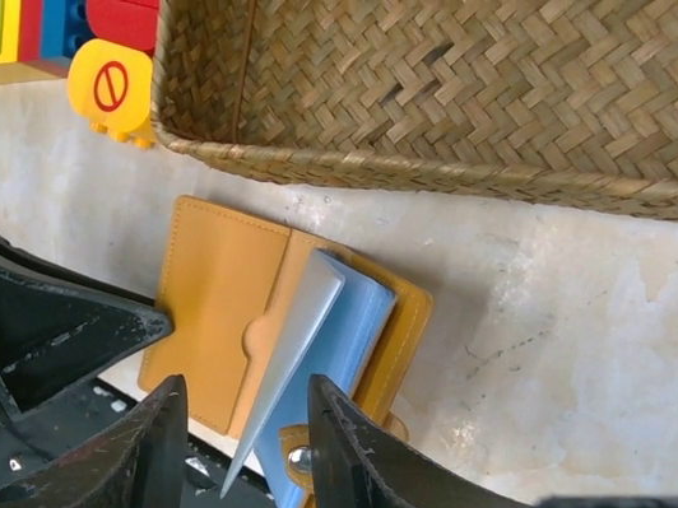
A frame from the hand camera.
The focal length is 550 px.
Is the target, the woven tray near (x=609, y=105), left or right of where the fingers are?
right
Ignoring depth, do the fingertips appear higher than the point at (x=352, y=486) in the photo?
yes
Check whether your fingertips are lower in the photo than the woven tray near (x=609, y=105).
yes
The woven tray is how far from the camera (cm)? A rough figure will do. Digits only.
18
